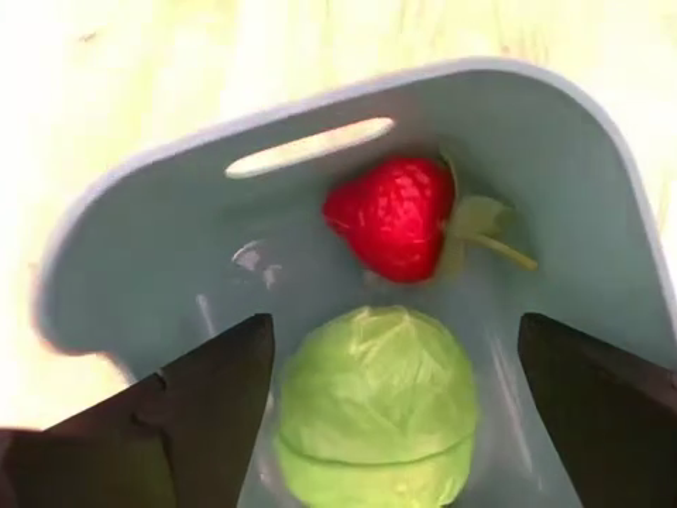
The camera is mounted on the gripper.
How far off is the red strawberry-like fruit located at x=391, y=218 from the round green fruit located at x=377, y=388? About 40 millimetres.
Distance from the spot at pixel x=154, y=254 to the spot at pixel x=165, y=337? About 21 millimetres.
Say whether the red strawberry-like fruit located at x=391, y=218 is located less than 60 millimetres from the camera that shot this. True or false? False.
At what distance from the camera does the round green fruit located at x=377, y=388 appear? About 92 millimetres.
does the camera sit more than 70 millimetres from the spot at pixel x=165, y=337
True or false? True.
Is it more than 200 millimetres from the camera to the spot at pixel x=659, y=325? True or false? False.
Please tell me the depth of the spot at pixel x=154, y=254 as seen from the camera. About 101 millimetres.
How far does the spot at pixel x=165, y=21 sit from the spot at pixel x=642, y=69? About 142 millimetres.
